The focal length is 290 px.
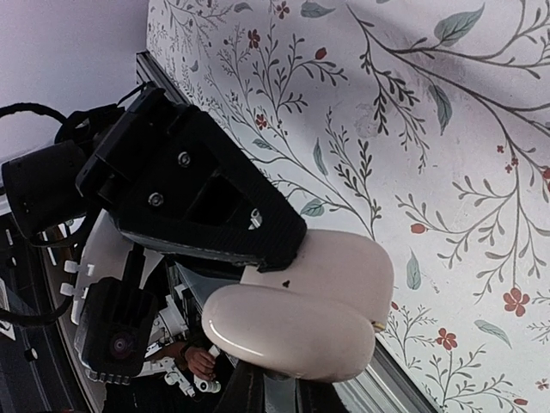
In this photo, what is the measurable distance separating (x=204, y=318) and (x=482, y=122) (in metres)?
0.148

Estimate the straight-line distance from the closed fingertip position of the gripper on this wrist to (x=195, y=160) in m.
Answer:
0.085

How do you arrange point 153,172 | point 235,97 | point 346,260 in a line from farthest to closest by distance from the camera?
point 235,97 > point 153,172 > point 346,260

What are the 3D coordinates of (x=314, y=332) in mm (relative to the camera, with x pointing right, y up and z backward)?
(9, -32, -68)

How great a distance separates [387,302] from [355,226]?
13.3cm

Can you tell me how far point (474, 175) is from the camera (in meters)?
0.129

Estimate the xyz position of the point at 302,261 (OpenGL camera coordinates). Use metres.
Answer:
(0.008, -0.018, -0.091)

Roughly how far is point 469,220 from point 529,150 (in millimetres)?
52

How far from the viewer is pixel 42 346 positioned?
3.127 metres

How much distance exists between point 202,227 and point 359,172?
0.126 m

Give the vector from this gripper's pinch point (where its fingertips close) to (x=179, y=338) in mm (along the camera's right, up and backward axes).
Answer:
(-360, -443, -878)

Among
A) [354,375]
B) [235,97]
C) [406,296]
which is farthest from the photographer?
[235,97]

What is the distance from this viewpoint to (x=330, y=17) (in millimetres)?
165

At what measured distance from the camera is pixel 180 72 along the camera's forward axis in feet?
1.229

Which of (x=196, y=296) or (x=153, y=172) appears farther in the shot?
(x=196, y=296)

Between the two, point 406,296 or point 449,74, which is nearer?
point 449,74

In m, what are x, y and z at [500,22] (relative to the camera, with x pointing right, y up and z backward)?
(0.104, 0.084, -0.089)

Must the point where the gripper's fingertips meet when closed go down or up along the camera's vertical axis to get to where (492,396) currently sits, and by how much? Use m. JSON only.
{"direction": "down", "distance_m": 0.086}

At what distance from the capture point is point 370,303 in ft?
0.260

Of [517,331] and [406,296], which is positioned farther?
[406,296]

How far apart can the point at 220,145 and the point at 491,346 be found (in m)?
0.200

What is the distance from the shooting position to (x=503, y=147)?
11.2 centimetres

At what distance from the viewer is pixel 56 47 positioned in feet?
1.344

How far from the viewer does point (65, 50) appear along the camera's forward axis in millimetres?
428

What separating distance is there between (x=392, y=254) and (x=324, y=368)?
0.473 ft

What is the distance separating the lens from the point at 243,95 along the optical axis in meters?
0.273

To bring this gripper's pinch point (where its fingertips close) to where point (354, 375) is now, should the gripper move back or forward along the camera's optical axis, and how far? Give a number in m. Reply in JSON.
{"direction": "back", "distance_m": 0.029}
